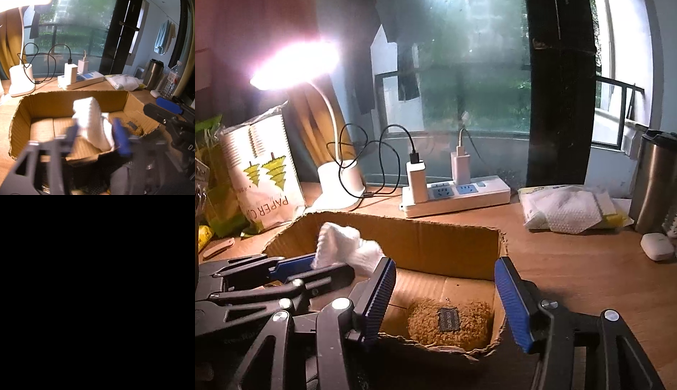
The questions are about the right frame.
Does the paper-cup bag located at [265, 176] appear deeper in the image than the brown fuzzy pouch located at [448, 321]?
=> Yes.
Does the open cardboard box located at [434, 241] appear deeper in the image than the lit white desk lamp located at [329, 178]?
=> No.
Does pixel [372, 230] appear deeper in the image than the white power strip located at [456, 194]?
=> No.
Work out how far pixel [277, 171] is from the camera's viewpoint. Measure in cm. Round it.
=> Approx. 33 cm.
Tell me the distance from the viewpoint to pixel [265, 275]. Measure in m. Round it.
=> Approx. 0.14 m.
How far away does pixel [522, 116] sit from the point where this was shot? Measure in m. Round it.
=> Approx. 0.46 m.
